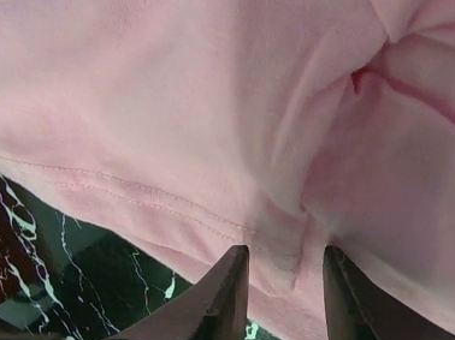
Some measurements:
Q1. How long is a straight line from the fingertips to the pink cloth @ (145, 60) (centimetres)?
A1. approx 7.2 centimetres

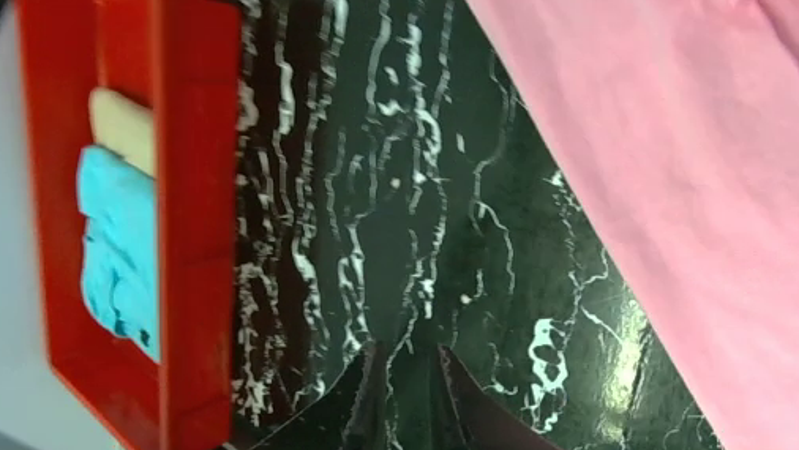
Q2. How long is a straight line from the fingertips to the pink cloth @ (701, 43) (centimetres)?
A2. approx 21.0 centimetres

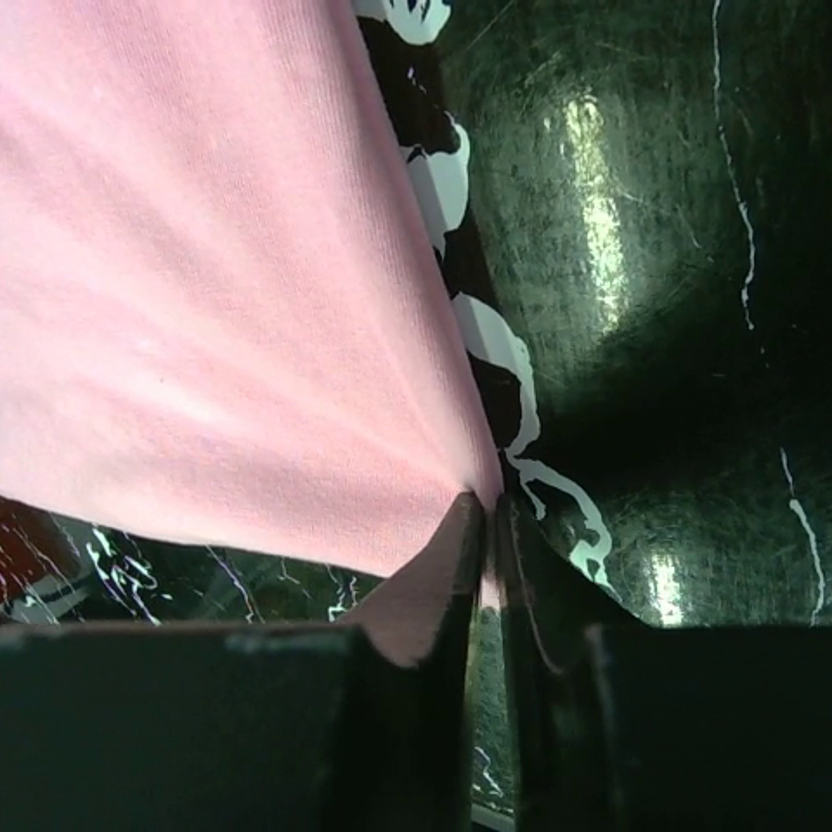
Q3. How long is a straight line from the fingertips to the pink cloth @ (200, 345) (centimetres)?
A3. approx 7.9 centimetres

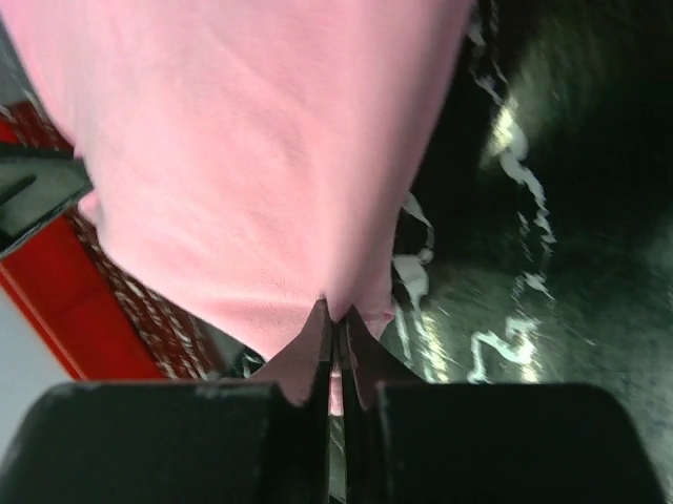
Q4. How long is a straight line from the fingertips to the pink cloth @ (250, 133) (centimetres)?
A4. approx 7.3 centimetres

